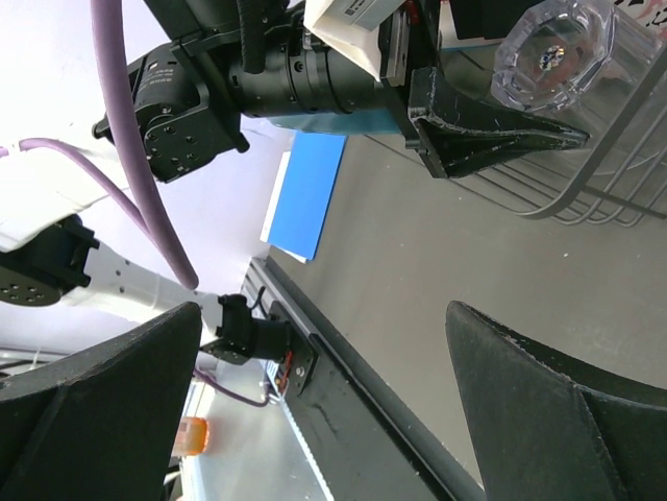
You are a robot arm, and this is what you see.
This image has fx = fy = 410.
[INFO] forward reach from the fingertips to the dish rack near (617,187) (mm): 136
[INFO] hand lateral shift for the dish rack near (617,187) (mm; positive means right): 202
